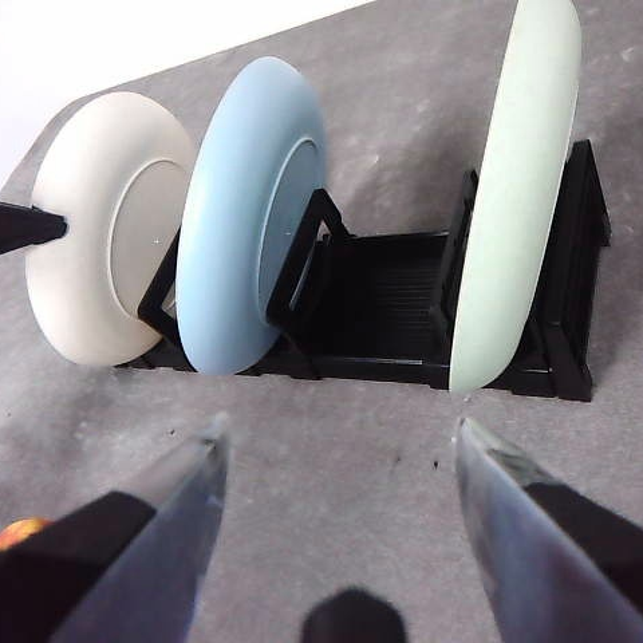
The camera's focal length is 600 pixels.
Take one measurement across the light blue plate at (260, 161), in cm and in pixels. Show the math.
Physical size ≈ 17.9 cm
Opposite edges: (200, 371), (291, 67)
Apparent size = √((291 - 200)² + (371 - 67)²) = 317 px
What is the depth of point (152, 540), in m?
0.09
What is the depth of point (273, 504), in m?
0.38
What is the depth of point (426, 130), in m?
0.52
